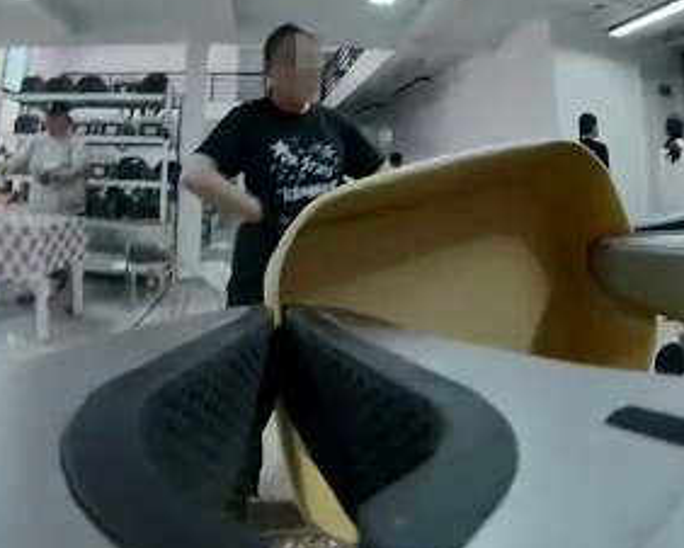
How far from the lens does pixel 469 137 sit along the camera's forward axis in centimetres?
464.8

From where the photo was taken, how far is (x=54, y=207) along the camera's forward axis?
2287 millimetres

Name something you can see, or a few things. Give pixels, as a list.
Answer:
- thin yellow wall (474, 243)

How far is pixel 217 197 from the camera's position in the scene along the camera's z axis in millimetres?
946

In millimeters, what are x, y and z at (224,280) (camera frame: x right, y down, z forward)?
(-736, 63, 2323)

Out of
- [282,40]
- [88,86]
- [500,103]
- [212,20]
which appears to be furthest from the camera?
[500,103]

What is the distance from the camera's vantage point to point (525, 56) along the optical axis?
3.458 m

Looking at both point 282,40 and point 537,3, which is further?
point 537,3

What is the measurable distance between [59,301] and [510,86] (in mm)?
5039

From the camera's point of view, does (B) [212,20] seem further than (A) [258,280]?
Yes

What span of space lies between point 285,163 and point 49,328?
2263 millimetres

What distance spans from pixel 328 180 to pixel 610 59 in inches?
169.93

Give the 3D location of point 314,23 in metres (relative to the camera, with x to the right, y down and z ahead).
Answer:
(-0.230, -2.704, 3.356)

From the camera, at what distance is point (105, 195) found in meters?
3.092

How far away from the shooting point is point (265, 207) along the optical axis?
1.016m

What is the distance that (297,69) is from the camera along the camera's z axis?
2.999ft

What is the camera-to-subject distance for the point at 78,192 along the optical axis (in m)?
2.409

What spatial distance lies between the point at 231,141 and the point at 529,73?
390.2 centimetres
